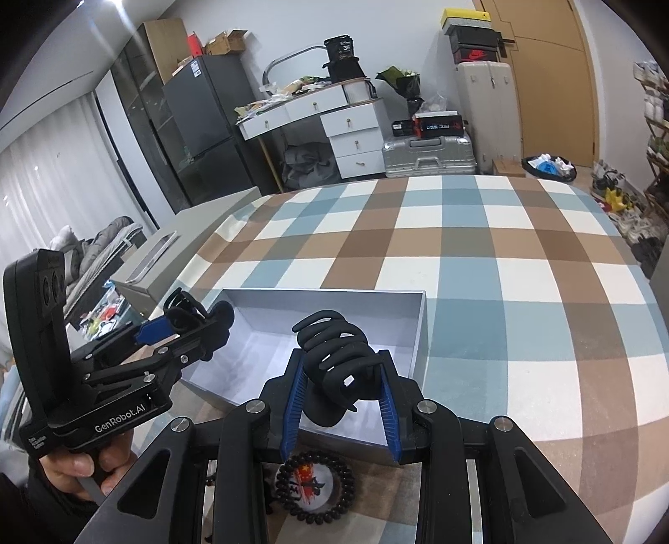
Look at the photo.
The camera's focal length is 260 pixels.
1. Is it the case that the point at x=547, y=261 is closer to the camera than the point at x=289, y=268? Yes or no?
Yes
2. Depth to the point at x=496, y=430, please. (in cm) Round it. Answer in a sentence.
It's 6cm away.
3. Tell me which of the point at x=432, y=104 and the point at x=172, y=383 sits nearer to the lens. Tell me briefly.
Looks like the point at x=172, y=383.
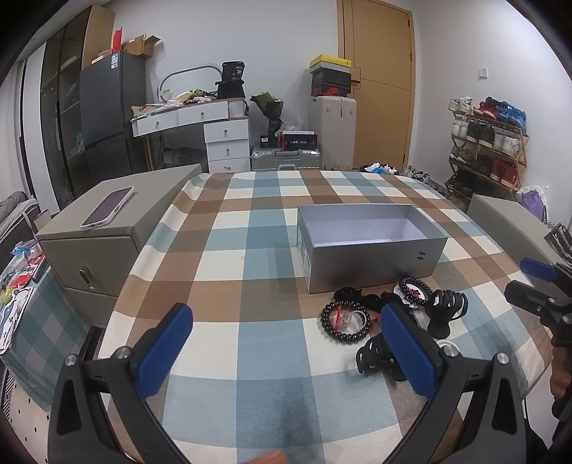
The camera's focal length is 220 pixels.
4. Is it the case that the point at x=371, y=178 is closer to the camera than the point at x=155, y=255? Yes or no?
No
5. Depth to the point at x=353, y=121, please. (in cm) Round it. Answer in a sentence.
It's 146cm away.
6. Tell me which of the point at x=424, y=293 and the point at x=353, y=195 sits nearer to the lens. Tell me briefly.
Looks like the point at x=424, y=293.
